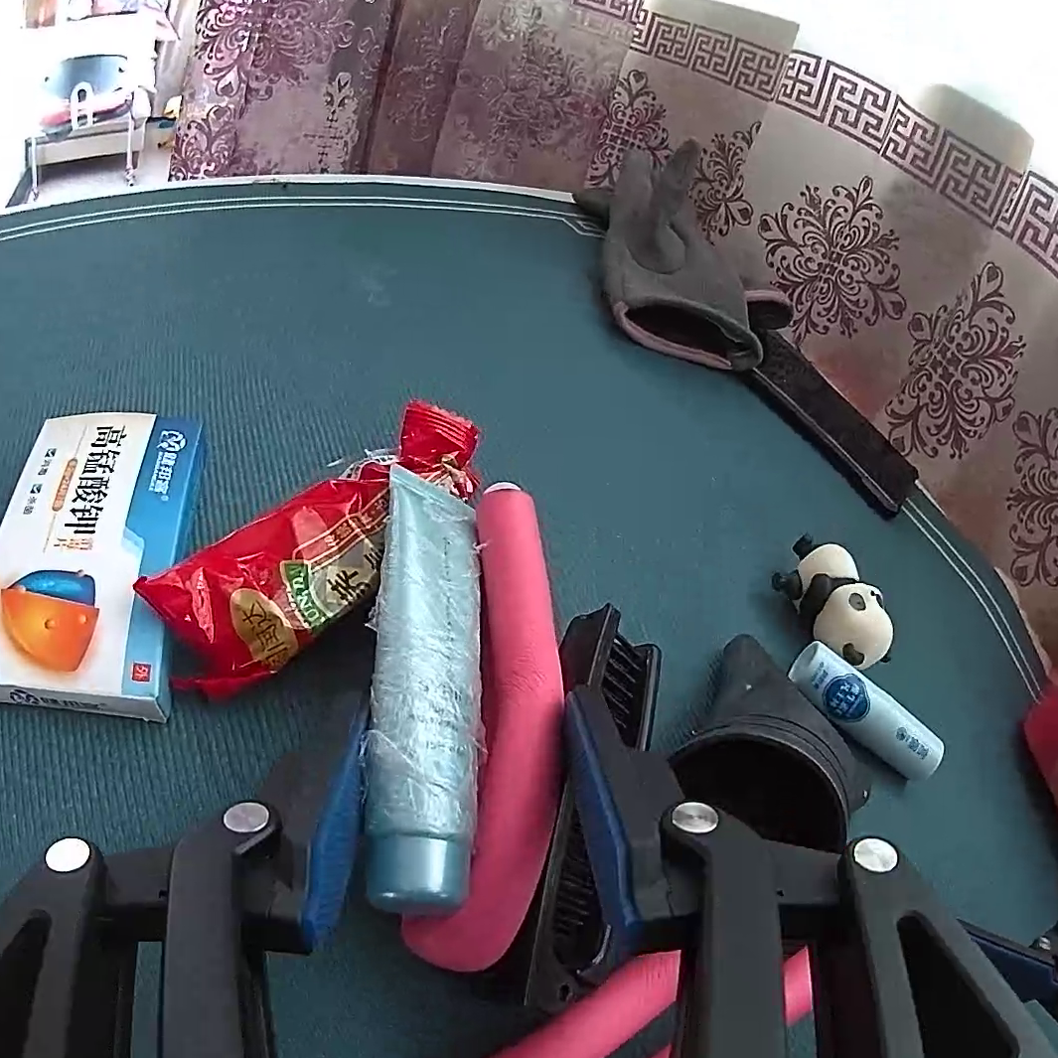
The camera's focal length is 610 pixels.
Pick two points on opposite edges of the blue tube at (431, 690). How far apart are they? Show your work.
True size ≈ 2.1 cm
Edges: (372, 688), (479, 693)
Size in the image = √((479 - 372)² + (693 - 688)²) = 107 px
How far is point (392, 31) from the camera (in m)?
0.334
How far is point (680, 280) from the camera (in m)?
0.308
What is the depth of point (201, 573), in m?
0.127
